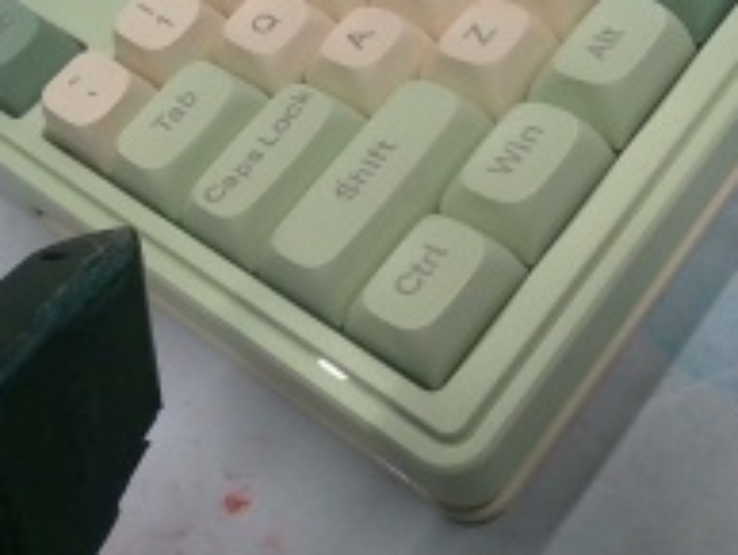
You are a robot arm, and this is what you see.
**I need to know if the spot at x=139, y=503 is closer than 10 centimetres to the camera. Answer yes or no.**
no

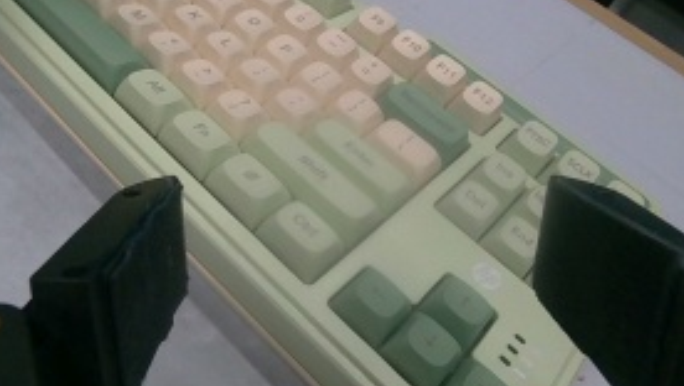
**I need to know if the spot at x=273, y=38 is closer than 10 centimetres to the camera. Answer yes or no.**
no

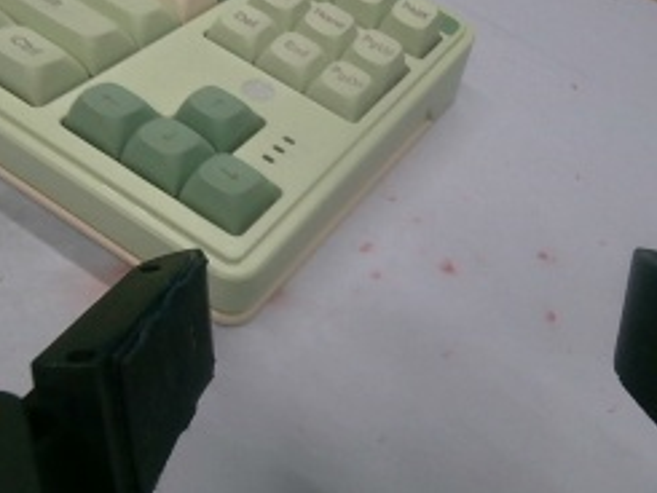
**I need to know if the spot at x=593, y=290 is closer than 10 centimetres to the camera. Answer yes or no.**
no

